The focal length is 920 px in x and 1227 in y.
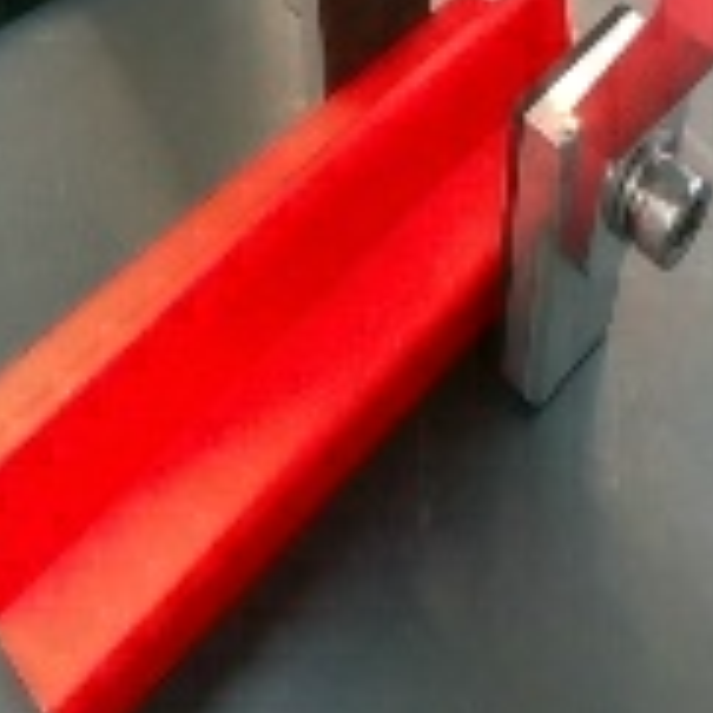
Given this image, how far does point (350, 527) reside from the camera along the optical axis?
0.13m

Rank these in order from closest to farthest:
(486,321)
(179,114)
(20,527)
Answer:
(20,527) < (486,321) < (179,114)

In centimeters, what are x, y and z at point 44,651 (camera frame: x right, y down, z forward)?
(-3.9, 2.8, 11.5)

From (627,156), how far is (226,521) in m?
0.07

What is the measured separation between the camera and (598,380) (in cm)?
14.0

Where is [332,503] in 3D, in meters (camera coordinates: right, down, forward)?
(-0.003, 0.016, 0.131)

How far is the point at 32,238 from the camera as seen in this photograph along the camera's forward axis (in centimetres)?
15.9

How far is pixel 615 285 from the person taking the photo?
0.14 metres

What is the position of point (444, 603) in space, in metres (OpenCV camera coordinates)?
(0.012, 0.025, 0.123)

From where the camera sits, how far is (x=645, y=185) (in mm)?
122

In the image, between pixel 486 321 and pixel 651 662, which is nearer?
pixel 651 662

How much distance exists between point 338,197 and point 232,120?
0.05 m

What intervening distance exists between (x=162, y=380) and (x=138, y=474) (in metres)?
0.01

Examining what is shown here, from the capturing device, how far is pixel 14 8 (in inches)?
7.36

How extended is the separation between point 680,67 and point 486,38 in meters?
0.04

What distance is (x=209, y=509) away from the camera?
0.400ft

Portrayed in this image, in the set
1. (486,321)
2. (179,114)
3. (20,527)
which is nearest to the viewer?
(20,527)

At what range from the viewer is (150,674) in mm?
118

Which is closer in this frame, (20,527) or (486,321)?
(20,527)

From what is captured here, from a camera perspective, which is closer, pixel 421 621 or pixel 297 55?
pixel 421 621

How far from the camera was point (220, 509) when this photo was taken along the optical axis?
122mm
